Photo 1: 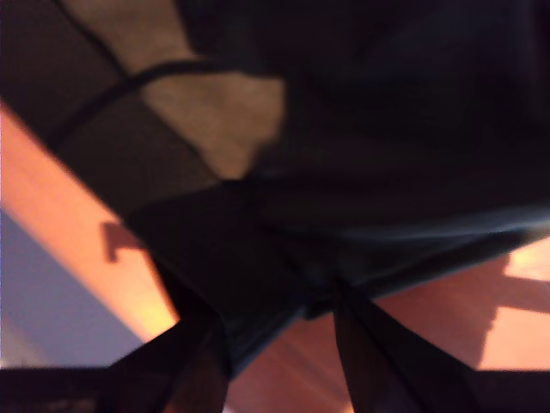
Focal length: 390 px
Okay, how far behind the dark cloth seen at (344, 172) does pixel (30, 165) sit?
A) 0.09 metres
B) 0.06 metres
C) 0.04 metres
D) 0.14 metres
C)
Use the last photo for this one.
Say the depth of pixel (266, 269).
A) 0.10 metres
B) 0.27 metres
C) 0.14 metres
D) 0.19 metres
C)
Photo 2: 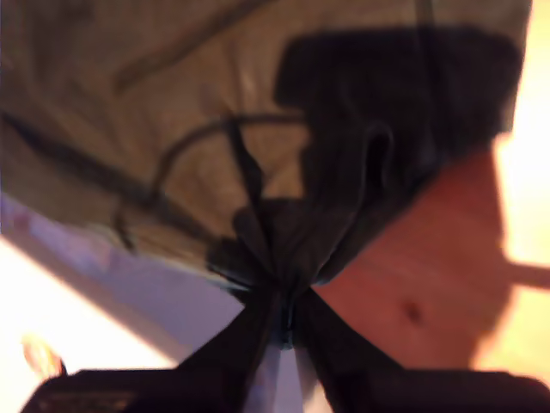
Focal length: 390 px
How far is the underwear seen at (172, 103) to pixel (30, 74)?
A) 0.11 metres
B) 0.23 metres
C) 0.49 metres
A)
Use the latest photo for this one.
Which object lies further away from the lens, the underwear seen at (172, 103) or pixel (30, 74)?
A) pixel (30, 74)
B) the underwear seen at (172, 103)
A)
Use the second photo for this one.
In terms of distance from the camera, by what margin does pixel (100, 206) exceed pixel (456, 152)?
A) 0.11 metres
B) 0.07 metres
B)
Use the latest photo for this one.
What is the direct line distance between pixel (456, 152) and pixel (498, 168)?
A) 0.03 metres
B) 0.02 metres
B)
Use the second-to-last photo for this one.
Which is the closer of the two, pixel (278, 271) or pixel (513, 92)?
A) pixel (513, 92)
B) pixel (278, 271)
A)
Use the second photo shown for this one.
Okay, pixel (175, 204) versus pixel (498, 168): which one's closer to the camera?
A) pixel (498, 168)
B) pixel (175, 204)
A)
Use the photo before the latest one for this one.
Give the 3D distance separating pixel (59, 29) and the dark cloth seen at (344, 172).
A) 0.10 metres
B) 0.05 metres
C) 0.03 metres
A)
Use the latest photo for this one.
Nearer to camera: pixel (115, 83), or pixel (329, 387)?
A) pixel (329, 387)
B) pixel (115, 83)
A)
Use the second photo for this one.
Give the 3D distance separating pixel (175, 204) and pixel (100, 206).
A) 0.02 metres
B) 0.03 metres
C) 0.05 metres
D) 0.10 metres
C)
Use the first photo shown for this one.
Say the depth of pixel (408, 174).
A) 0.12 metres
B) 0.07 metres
A)
